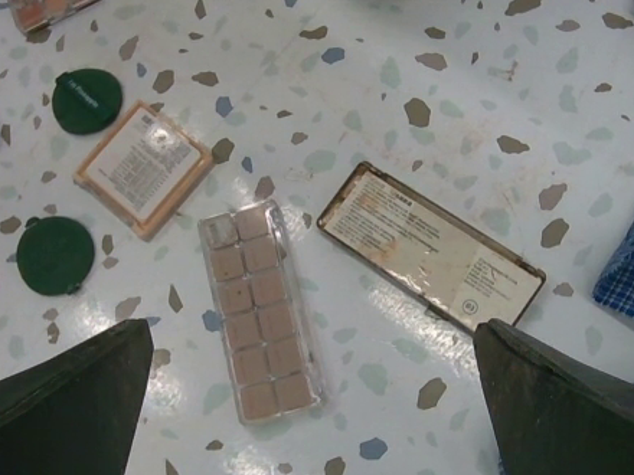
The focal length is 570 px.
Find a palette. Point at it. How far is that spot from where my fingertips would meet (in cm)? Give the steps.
Where the fingertips would meet: pixel (310, 333), depth: about 14.9 cm
Palette: pixel (244, 242), depth: about 34.9 cm
Ahead = object depth - fingertip depth = 34.9 - 14.9 = 20.0 cm
Right of the fingertips: about -4.2 cm
Down from the fingertips: about -3.2 cm
Distance = sqrt(ahead^2 + right^2 + down^2) = sqrt(20.0^2 + (-4.2)^2 + (-3.2)^2) = 20.7 cm
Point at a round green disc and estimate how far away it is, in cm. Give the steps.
Position in the image: (55, 252)
Edge pixels: (55, 216), (55, 294)
Size in pixels = 294 - 216 = 78 px
Real size: about 5.2 cm
Depth = focal length * real size / size in pixels = 570 * 5.2 / 78 = 38.0 cm
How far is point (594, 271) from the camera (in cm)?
32.7
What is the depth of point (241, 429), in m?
0.336
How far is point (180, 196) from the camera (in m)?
0.367
